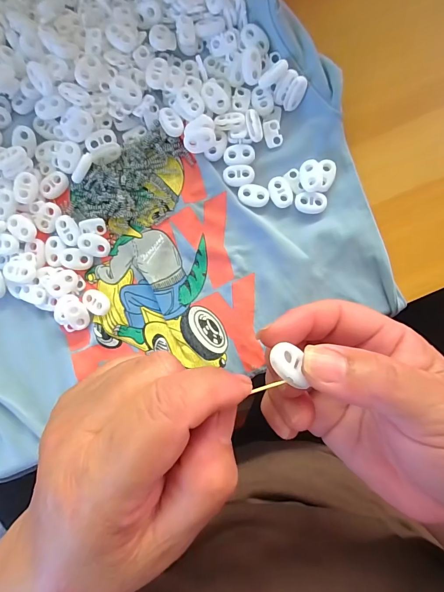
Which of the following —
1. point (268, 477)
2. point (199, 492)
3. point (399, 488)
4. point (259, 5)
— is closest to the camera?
point (199, 492)

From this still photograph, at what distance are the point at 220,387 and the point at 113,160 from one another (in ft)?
0.654

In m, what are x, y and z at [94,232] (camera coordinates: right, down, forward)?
(-0.092, -0.046, 0.241)

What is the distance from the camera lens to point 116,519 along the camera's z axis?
0.104 meters

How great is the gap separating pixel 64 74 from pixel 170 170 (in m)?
0.096

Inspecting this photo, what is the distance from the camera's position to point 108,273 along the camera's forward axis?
9.62 inches

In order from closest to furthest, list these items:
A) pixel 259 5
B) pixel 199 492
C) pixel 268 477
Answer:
1. pixel 199 492
2. pixel 259 5
3. pixel 268 477

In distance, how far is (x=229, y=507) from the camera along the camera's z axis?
0.838ft

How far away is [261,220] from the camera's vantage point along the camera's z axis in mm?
241

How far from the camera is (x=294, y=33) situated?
0.228 m

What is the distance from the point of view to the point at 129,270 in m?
0.244

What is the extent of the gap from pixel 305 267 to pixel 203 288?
7.4cm

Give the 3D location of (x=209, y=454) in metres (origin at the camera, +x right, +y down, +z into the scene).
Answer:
(-0.004, 0.058, 0.121)

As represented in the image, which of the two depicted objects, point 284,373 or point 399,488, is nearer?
point 284,373

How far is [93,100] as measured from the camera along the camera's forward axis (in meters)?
0.238

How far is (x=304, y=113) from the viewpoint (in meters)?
0.240

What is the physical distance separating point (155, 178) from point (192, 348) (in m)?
0.128

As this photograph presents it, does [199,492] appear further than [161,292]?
No

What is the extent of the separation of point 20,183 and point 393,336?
0.842 feet

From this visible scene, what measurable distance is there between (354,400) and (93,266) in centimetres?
19.7

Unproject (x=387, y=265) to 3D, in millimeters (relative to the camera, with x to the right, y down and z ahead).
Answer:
(115, -21, 232)

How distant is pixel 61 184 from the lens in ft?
0.796
